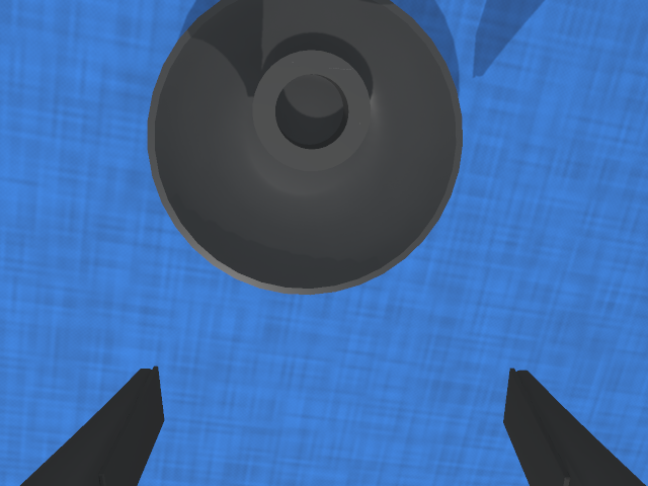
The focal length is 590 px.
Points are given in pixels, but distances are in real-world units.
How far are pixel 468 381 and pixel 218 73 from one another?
20.9 cm

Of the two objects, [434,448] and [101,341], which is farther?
[434,448]

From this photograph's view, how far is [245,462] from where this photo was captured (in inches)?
13.03

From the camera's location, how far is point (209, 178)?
275 millimetres

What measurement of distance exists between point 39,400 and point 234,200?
15.0cm

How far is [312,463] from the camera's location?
335 mm

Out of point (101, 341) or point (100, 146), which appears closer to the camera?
point (100, 146)

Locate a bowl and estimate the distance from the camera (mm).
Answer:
(281, 204), 290 mm

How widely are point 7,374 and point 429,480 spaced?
0.238 meters

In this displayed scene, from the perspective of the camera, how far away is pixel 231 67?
10.39 inches

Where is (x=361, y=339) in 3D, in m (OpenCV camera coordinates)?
(0.020, 0.052, 0.317)

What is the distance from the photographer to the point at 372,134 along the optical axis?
11.19 inches

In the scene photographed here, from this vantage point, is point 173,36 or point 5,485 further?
point 5,485

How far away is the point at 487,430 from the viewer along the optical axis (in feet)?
1.114

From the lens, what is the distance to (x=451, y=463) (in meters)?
0.343

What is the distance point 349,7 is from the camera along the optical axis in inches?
9.75

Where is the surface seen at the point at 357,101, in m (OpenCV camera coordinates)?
(0.015, -0.061, 0.259)

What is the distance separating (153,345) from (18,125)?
124mm
